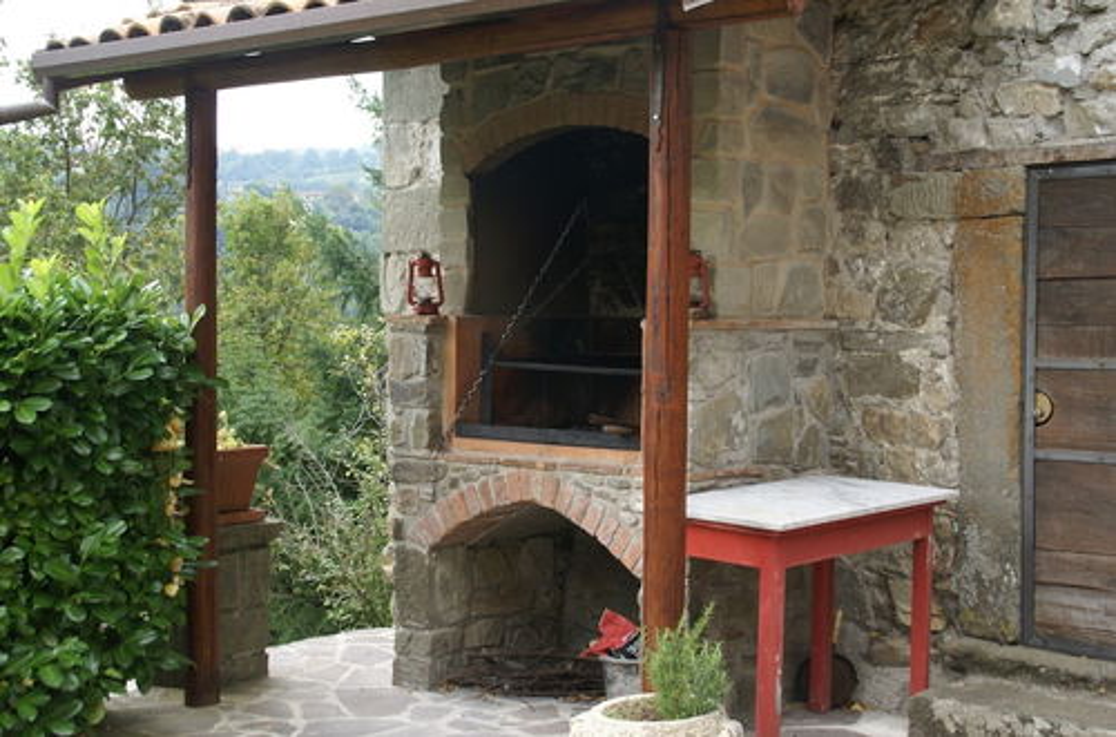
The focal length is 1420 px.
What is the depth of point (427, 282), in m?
6.793
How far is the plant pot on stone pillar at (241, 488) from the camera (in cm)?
685.5
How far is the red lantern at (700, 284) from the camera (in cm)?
595.3
